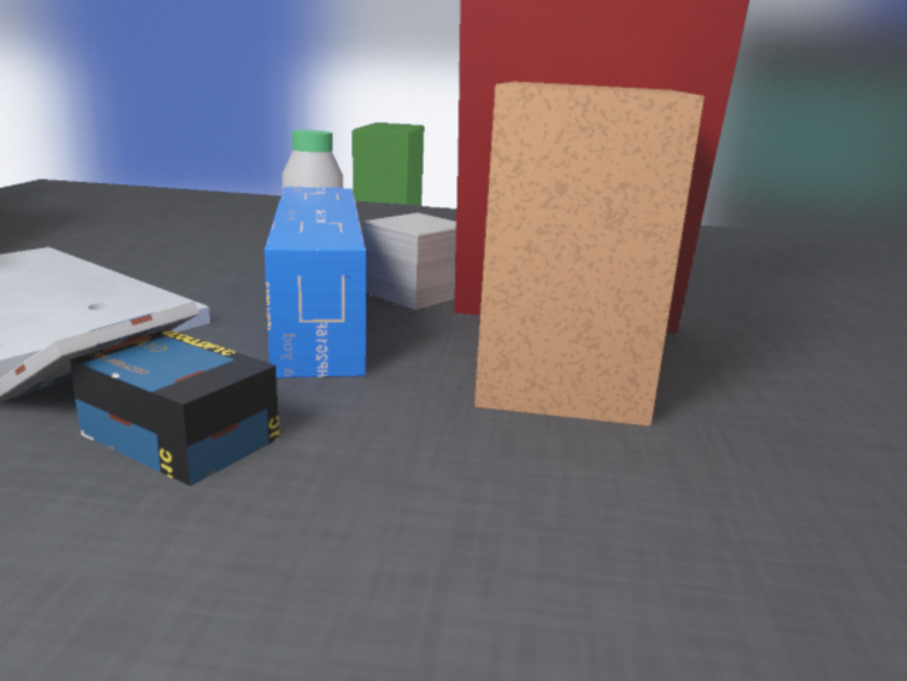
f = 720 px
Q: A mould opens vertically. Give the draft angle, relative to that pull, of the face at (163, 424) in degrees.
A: 0 deg
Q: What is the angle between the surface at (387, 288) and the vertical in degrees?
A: 0 deg
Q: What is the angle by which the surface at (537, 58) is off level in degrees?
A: 78 deg
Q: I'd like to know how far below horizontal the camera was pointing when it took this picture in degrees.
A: 21 deg
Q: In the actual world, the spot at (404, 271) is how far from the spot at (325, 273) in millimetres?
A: 126 mm
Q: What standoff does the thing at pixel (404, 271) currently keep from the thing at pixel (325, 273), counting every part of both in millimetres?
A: 6 mm
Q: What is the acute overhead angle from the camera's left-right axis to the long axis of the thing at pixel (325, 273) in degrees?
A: 80 deg
